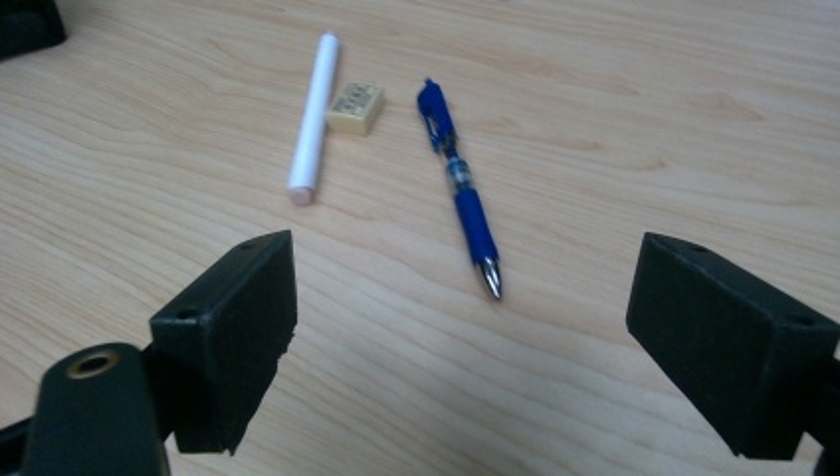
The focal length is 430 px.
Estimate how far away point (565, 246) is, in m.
0.19
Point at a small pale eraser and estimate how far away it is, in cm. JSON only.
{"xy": [357, 104], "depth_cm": 23.5}
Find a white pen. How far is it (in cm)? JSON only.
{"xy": [310, 139], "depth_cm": 22.0}
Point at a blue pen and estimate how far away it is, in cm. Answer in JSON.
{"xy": [430, 98], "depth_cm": 24.2}
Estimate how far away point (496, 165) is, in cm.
22.2
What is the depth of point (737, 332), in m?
0.07
